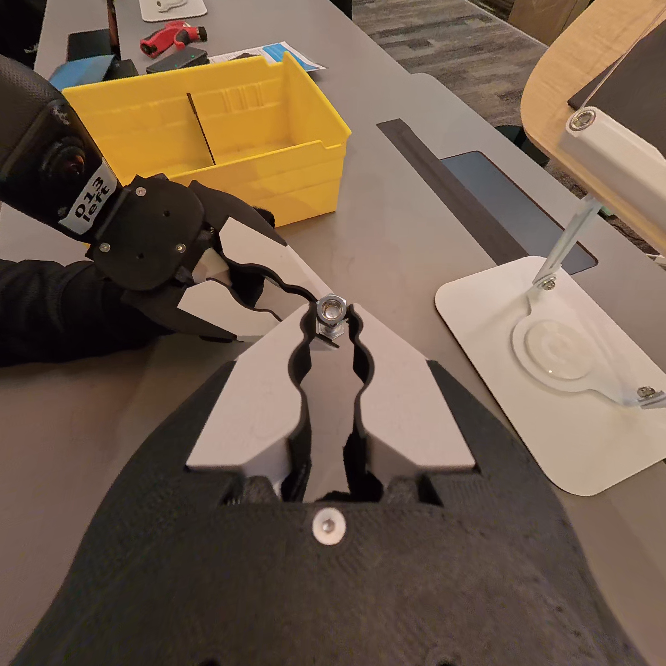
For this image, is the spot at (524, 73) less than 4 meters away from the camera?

Yes.

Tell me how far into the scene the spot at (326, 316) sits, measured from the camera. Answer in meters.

0.151

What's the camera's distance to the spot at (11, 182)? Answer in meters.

0.098

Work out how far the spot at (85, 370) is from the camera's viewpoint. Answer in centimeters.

27.9

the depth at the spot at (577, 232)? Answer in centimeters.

23.3

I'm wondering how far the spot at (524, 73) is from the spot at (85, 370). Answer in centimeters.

310.4

